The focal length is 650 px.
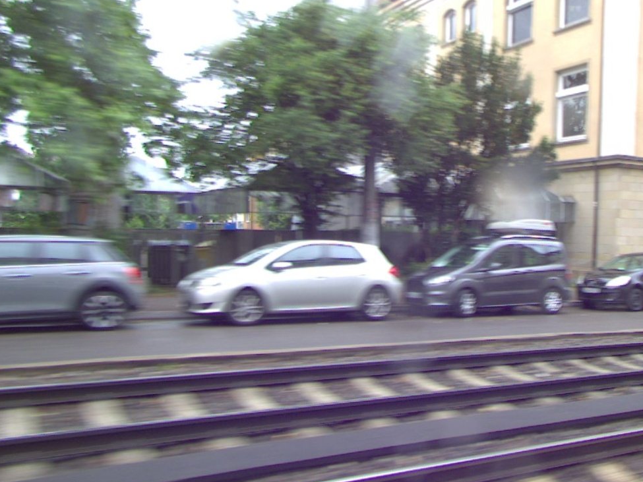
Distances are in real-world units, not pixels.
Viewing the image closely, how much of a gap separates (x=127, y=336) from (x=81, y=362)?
2.31 m

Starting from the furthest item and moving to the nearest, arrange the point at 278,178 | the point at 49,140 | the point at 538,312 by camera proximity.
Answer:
1. the point at 278,178
2. the point at 538,312
3. the point at 49,140

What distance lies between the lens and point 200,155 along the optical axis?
14.8 metres

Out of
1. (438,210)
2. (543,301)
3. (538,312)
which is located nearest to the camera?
(538,312)

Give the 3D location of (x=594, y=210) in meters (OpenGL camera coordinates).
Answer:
(9.80, 1.07, -22.34)

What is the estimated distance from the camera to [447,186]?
18.8 metres

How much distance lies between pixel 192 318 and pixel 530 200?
49.2 ft

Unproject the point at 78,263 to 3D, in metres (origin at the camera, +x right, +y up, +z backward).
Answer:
(-3.70, -0.34, -10.57)

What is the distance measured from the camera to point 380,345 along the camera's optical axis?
8282 millimetres

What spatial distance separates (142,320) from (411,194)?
9335mm

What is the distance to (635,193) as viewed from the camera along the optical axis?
22084 millimetres

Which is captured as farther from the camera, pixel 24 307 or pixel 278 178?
pixel 278 178

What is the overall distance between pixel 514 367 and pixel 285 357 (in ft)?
8.93

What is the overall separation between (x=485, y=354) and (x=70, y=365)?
468 cm

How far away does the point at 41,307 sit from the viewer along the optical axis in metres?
10.3

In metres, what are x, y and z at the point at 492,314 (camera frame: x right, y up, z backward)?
(3.54, -1.45, -13.04)

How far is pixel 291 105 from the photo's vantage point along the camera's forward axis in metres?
14.0

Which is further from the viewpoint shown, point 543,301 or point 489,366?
point 543,301

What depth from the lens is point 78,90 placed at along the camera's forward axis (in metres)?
13.8

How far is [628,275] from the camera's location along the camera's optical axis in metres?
15.7

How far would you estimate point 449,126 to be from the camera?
55.1 ft

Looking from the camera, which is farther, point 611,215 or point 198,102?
point 611,215

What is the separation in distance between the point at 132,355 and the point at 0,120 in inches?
290
